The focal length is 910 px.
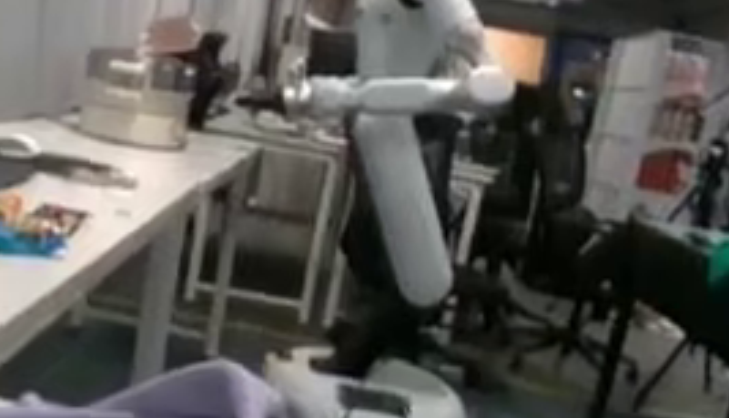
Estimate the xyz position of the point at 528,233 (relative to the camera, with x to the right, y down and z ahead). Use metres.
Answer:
(0.665, 0.111, 3.838)

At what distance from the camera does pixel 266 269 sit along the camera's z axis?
4.454 meters

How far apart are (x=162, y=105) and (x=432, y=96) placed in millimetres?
708

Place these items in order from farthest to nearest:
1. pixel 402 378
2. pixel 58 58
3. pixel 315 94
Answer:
pixel 58 58 → pixel 402 378 → pixel 315 94

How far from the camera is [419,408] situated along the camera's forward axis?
7.560 feet

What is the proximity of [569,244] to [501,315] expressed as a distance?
44.1cm

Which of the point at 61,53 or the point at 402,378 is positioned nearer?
the point at 402,378

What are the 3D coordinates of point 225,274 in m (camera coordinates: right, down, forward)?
(-0.518, 0.243, 3.299)

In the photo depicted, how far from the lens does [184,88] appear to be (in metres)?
2.372

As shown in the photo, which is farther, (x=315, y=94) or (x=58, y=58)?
(x=58, y=58)

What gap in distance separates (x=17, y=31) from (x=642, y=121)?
3234 mm

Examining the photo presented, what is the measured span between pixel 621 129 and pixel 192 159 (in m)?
3.502

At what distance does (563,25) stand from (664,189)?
1.778m

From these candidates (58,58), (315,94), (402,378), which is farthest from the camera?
(58,58)

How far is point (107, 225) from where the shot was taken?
1238 mm

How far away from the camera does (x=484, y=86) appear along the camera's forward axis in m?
1.992

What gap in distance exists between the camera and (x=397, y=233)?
89.40 inches

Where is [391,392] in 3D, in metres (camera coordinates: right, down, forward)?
(0.066, 0.473, 2.319)

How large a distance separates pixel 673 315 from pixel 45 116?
122.25 inches

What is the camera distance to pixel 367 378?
8.035 feet

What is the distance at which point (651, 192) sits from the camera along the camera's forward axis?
205.31 inches

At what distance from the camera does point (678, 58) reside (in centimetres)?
504.1
